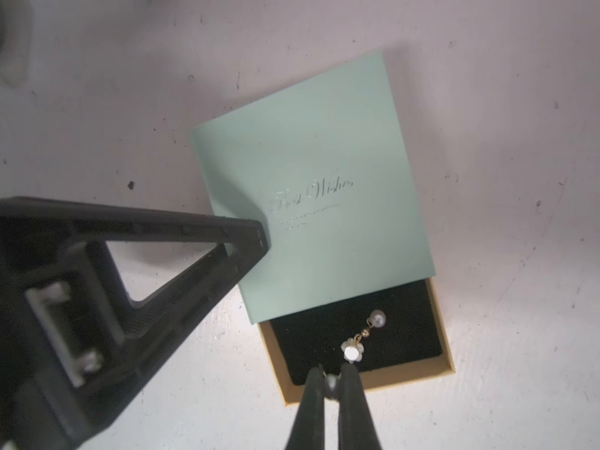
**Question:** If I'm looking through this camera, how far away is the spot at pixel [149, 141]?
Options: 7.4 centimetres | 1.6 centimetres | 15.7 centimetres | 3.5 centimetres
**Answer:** 15.7 centimetres

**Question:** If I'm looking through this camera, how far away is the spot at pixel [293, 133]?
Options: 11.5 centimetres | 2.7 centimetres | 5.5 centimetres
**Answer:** 11.5 centimetres

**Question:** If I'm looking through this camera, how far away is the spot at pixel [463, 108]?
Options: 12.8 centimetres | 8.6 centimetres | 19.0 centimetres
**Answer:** 12.8 centimetres

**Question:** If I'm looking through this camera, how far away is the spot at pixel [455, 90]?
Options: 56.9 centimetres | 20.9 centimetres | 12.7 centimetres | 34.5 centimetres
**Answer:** 12.7 centimetres

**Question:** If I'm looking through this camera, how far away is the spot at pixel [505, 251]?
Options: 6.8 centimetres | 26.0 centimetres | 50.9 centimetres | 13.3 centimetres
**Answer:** 13.3 centimetres

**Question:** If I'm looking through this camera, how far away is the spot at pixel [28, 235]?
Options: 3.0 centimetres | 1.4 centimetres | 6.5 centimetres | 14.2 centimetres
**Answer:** 6.5 centimetres

